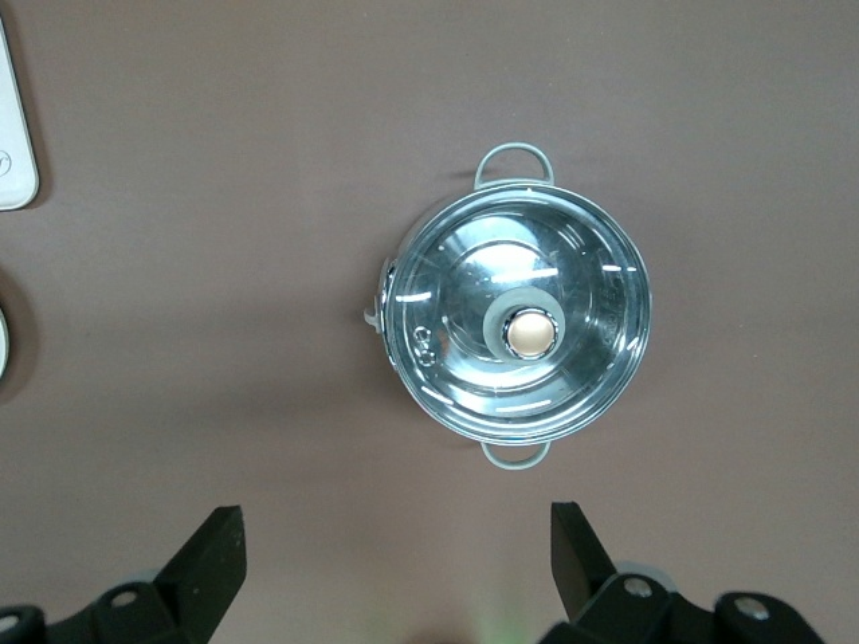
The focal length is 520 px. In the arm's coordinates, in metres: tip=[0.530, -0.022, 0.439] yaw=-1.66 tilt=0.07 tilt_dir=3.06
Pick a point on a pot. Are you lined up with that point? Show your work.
Pot: at (512, 311)
Going straight down, the gripper lands at: (417, 327)
Error right in the picture ≈ 0.079 m
Error up in the picture ≈ 0.020 m
Picture right, in the arm's axes = (cos(yaw), sin(yaw)) = (cos(-1.66), sin(-1.66)) = (-0.089, -0.996)
Picture up, in the arm's axes = (-sin(yaw), cos(yaw)) = (0.996, -0.089)
Move = error right × picture right + error up × picture up = 0.079 × (-0.089, -0.996) + 0.020 × (0.996, -0.089) = (0.013, -0.080) m
Target = tip + move = (0.530, -0.022) + (0.013, -0.080) = (0.543, -0.102) m
Length of the move = √(0.013² + (-0.080)²) = 0.081 m
Lined up (within 0.02 m)? 0.081 ≥ 0.02, so no
